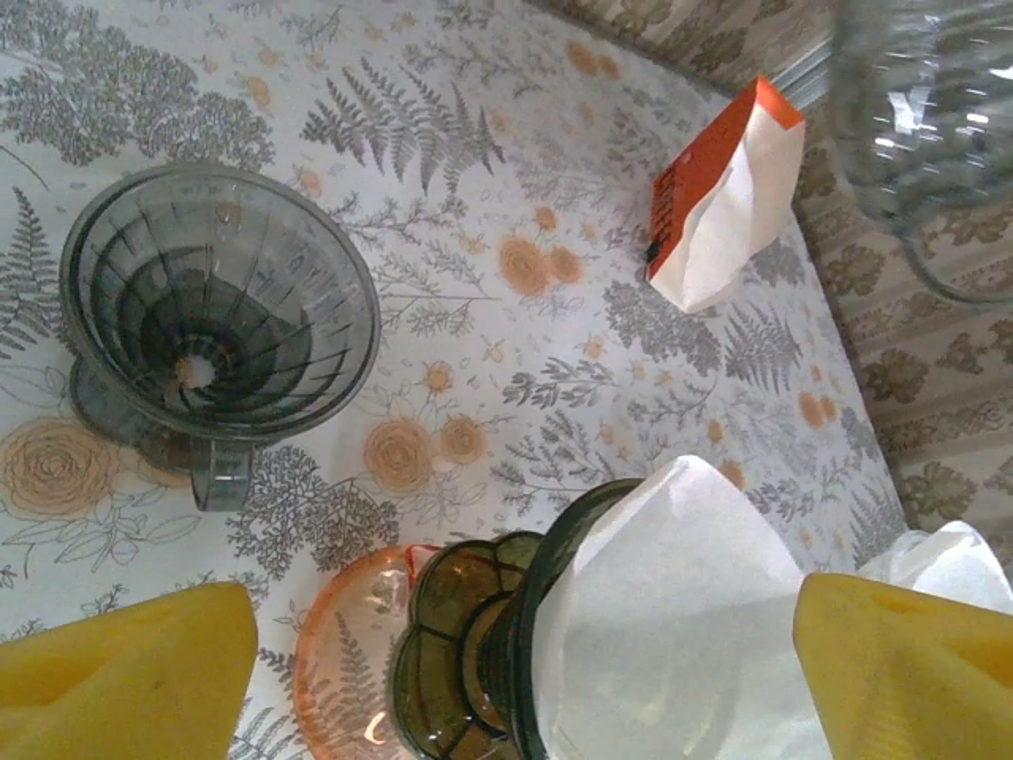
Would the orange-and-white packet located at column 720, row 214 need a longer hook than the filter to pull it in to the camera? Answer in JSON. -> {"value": "yes"}
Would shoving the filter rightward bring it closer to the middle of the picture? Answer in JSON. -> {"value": "no"}
